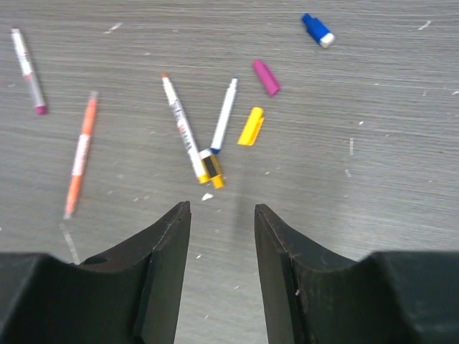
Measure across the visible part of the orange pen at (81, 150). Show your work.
Physical size ≈ 15.5 cm
Edges: (68, 218), (94, 91)
Size in the image = √((94 - 68)² + (218 - 91)²) = 130 px
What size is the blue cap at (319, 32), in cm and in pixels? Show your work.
Physical size ≈ 4.3 cm
Edges: (302, 15), (331, 44)
Size in the image = √((331 - 302)² + (44 - 15)²) = 41 px
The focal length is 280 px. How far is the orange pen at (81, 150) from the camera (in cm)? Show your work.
Depth = focal length × physical size / size in the image = 280 × 15.5 / 130 = 33.4 cm
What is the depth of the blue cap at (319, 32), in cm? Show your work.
Depth = focal length × physical size / size in the image = 280 × 4.3 / 41 = 29.4 cm
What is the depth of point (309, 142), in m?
0.283
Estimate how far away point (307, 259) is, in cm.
7.5
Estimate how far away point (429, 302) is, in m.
0.031
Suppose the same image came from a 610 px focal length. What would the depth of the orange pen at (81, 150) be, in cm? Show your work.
Depth = focal length × physical size / size in the image = 610 × 15.5 / 130 = 72.7 cm
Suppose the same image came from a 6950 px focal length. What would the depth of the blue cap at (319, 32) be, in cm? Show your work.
Depth = focal length × physical size / size in the image = 6950 × 4.3 / 41 = 728.9 cm
